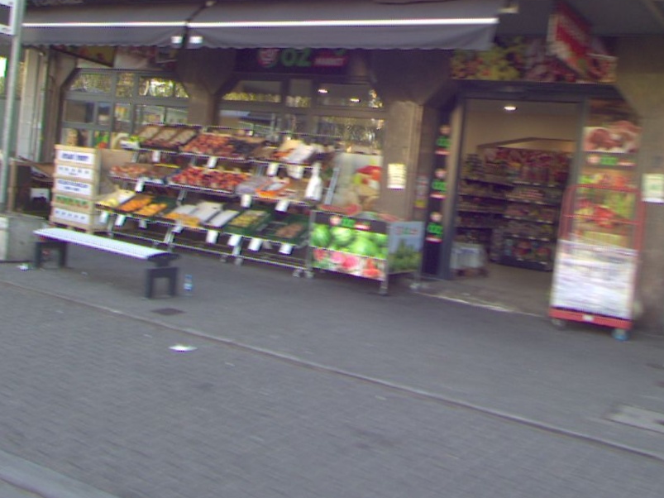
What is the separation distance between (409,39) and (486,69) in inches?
87.7

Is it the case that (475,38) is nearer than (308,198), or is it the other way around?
(475,38)

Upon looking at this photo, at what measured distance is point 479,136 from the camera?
664 inches

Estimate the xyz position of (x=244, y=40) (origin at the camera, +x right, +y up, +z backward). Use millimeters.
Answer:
(-998, 2302, -9238)

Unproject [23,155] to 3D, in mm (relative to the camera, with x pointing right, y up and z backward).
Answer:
(-5588, 1650, -14988)

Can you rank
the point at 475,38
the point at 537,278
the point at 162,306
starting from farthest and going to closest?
1. the point at 537,278
2. the point at 162,306
3. the point at 475,38

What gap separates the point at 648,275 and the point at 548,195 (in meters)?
5.24

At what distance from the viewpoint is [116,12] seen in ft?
35.4

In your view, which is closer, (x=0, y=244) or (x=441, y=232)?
(x=0, y=244)

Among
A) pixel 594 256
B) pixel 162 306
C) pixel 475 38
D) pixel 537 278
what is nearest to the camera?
pixel 475 38

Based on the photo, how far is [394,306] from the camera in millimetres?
9312

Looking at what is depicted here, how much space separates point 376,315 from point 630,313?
2612mm

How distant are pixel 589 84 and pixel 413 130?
2.32m

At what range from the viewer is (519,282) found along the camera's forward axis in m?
11.7

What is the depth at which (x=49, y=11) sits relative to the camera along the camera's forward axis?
11.7 m

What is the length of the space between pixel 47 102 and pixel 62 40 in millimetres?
3706

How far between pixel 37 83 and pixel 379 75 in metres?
7.23

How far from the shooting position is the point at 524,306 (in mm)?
9747

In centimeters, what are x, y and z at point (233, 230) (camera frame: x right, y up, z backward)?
(-128, 25, -1082)

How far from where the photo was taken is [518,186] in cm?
1460

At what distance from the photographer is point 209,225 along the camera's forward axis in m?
11.3

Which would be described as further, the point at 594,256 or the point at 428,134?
the point at 428,134

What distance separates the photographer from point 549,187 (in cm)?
1404
